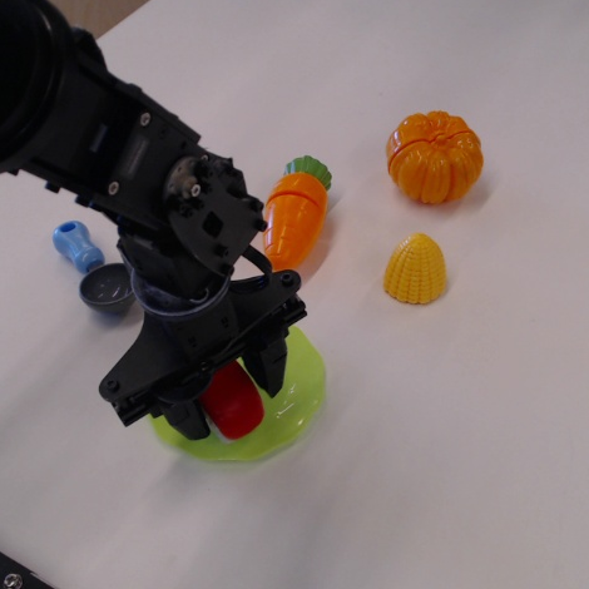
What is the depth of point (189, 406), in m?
0.352
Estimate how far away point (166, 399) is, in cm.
34.2
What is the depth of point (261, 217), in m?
0.300
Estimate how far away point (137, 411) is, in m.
0.347
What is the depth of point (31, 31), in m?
0.172
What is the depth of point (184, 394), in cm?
34.6
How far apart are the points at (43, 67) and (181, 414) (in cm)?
21.0
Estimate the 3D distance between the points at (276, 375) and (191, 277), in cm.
11.3
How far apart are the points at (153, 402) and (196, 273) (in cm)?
8.9
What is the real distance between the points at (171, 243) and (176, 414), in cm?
10.8
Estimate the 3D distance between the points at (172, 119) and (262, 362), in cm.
16.4
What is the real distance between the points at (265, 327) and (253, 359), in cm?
3.2
